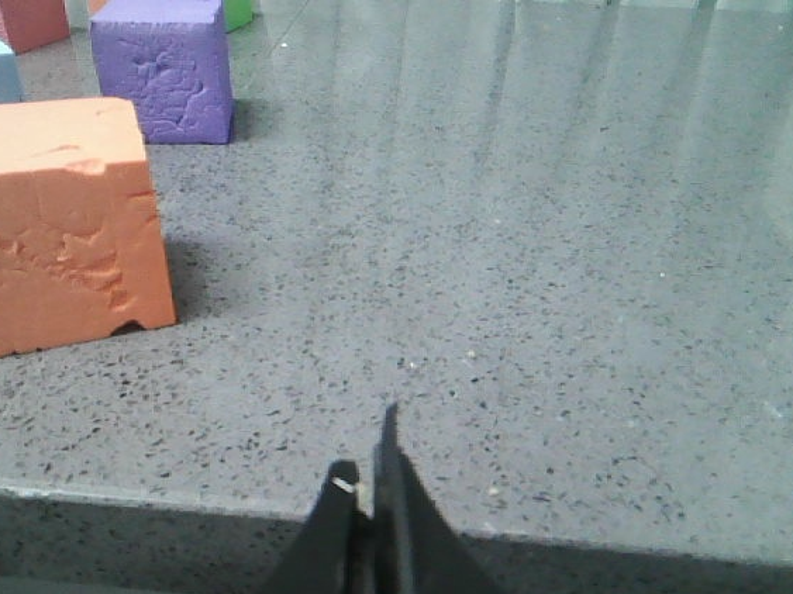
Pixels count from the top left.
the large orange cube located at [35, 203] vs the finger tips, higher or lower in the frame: higher
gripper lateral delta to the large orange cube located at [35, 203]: left: 94 millimetres
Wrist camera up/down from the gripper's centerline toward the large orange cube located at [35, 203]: up
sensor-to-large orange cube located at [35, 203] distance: 195 millimetres
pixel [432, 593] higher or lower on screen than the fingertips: lower
